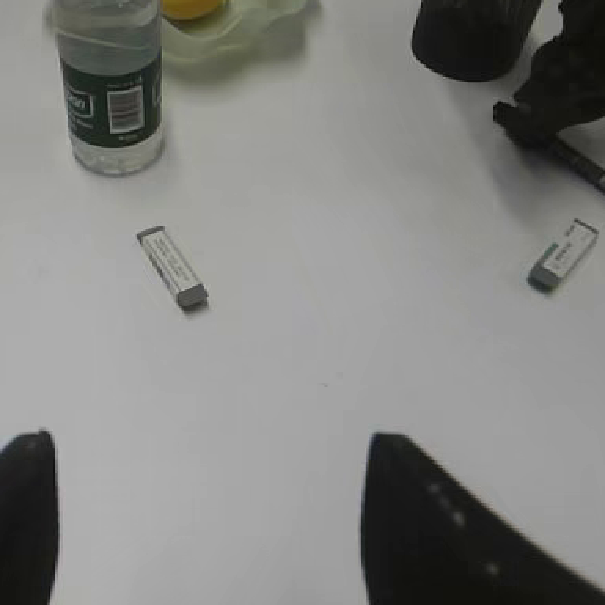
- For the next grasp on the bottle, shift left or shift right?
- Left
- Left of the end effector or right of it, where's the eraser at (560, 258)?
- Right
- How far must the end effector move forward until its tips are level with the eraser at (560, 258) in inches? Round it.
- About 12 in
- What's the approach-axis offset to the bottle from the fingertips in inches? Round it.
- About 13 in
